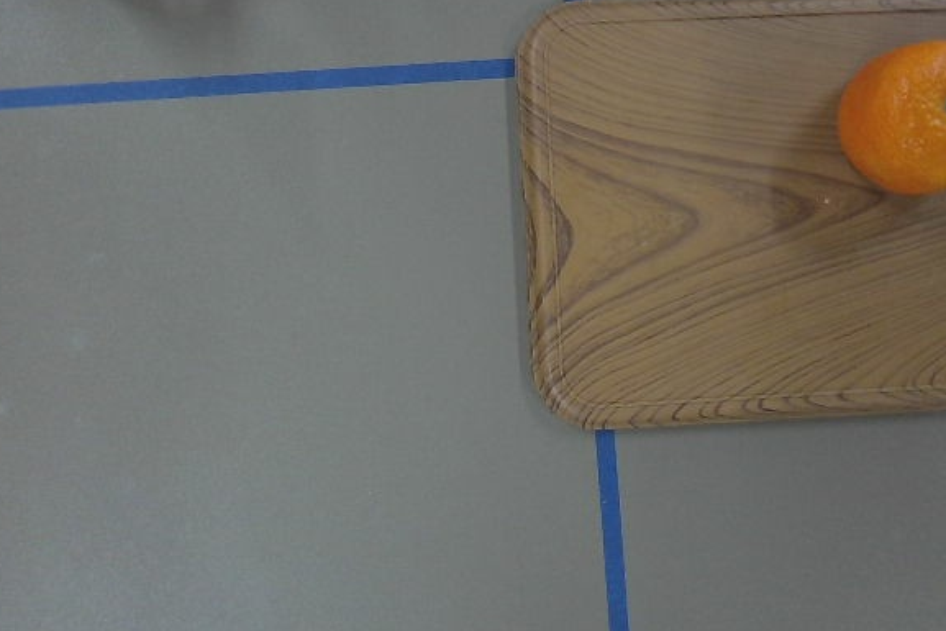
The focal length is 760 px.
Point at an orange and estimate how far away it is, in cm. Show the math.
Location: (923, 113)
Endpoints: (910, 44), (940, 190)
Apparent size = √((940 - 910)² + (190 - 44)²) = 149 px
Actual size ≈ 6.7 cm
Depth = focal length × actual size / apparent size = 760 × 6.7 / 149 = 34.2 cm
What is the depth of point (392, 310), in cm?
38.6
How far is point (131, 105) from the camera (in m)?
0.388
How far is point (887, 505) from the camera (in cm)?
38.8
